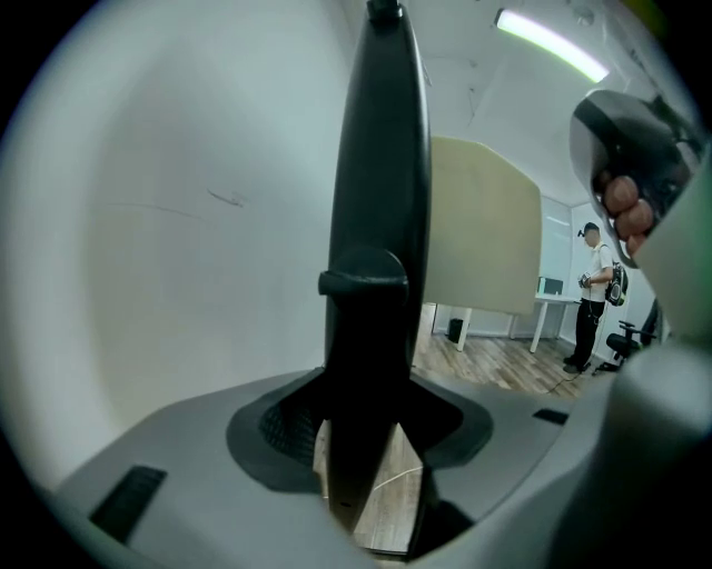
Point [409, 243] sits 7 cm from the camera.
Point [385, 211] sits 7 cm from the camera.
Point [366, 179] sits 7 cm from the camera.
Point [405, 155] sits 7 cm from the camera.
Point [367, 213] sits 7 cm from the camera.
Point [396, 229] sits 7 cm from the camera.
